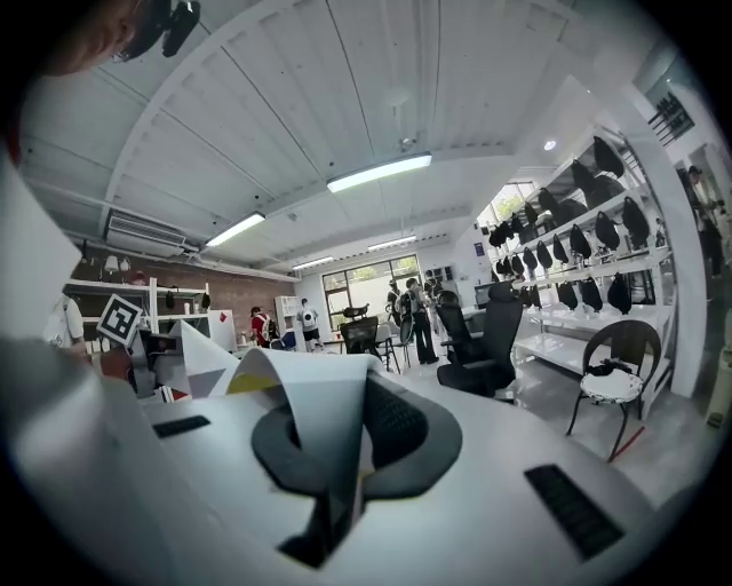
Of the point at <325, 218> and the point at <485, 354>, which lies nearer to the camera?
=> the point at <485, 354>
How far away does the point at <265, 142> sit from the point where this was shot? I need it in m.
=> about 1.27 metres
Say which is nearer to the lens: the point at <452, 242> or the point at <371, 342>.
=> the point at <371, 342>
